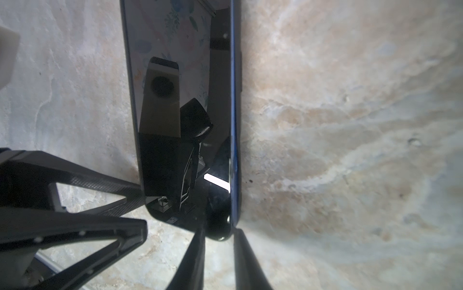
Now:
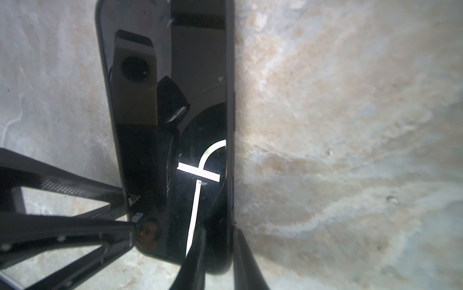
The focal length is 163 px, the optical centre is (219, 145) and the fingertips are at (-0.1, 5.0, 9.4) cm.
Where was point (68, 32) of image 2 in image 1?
[92, 10]
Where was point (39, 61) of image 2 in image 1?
[67, 42]
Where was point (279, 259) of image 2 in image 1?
[296, 216]
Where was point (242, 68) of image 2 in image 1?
[256, 23]
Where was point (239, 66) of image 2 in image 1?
[253, 21]
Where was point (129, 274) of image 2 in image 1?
[149, 242]
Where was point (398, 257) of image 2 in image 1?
[422, 204]
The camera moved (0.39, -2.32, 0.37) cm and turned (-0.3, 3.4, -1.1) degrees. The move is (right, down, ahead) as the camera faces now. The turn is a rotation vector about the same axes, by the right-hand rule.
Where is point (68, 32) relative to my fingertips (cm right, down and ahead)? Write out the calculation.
Same point in image 1: (92, 10)
Lens distortion: small, but non-square pixels can throw off triangulation
Depth: about 10.8 cm
Right of the camera: about -10.0 cm
Down from the camera: about -7.1 cm
Offset = (right, down, depth) - fingertips = (-10.0, -7.1, 10.8) - (-0.1, 5.0, 9.4) = (-9.9, -12.1, 1.4) cm
Between the fingers? no
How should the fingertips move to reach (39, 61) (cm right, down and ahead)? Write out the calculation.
Same point in image 1: (67, 42)
Lens distortion: small
Corrected for the turn = (67, 42) rotated by (0.3, -3.4, 1.1) degrees = (49, 31)
Shift in y = 31 - 61 = -30 px
Pixels from centre = 31 - 145 = -114 px
Depth = (focal length * move down - pixels from centre * move ahead) / shift = (163 * (-2.32) - (-114) * 0.37) / (-30) = (-378.16 - (-42.18)) / (-30) = -335.98 / (-30) = 11.2 cm
Right of the camera: about -12.4 cm
Down from the camera: about -5.5 cm
Offset = (right, down, depth) - fingertips = (-12.4, -5.5, 11.2) - (-0.1, 5.0, 9.4) = (-12.3, -10.5, 1.8) cm
Between the fingers? no
